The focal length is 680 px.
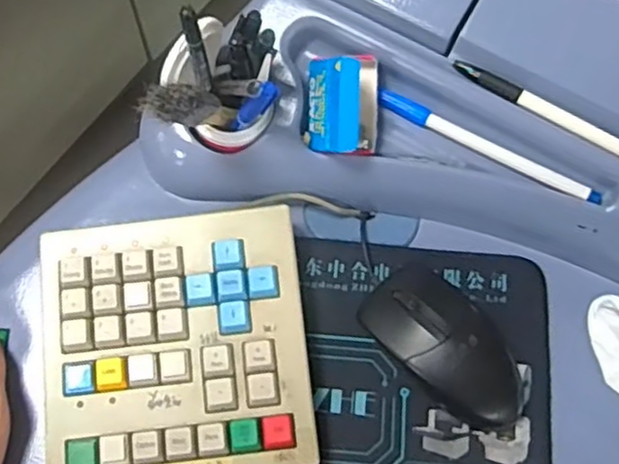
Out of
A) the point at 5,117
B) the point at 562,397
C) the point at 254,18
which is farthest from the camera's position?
the point at 5,117

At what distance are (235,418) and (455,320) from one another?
141mm

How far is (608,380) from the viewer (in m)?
0.425

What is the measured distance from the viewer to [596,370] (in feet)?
1.402

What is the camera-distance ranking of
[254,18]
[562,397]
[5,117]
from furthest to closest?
[5,117] → [562,397] → [254,18]

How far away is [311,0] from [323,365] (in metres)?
0.234

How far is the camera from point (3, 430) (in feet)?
1.273

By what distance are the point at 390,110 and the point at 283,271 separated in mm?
124

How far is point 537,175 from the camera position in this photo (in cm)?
42.0

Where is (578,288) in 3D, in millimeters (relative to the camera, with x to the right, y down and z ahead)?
(172, 36, 439)

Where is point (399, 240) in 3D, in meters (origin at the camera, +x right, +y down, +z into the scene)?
(0.060, 0.006, 0.455)

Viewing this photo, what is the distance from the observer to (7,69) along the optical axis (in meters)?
0.918

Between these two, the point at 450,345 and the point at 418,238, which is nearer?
the point at 450,345

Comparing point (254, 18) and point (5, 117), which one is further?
point (5, 117)

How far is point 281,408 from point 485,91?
22.9 centimetres

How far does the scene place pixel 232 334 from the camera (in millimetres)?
402

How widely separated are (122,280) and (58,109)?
2.393 ft

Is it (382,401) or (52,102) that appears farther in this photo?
(52,102)

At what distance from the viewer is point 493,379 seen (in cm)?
40.3

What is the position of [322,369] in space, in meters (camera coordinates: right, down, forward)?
(0.008, 0.086, 0.424)

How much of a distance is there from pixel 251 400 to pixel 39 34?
2.417ft

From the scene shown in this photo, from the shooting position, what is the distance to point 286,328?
1.325ft

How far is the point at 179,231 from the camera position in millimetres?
417
